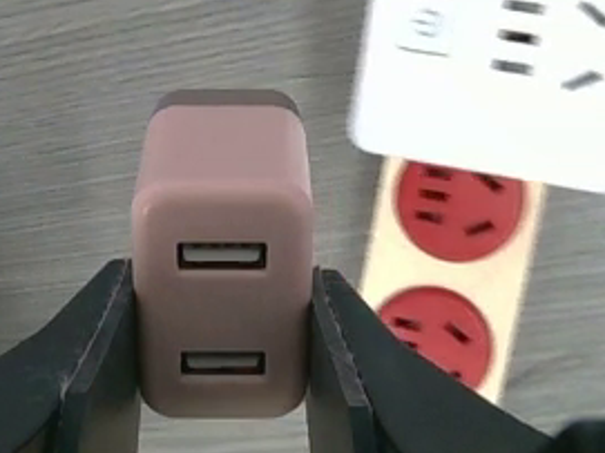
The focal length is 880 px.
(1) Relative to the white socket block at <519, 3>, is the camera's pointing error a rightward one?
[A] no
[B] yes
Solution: [A]
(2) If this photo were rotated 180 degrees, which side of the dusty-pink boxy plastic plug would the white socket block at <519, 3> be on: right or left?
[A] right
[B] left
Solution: [B]
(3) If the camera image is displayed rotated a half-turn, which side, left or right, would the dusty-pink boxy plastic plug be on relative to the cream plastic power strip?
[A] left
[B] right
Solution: [B]
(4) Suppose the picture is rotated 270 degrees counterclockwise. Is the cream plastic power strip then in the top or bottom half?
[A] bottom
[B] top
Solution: [A]
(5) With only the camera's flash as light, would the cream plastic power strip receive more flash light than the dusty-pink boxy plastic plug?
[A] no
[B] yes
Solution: [A]
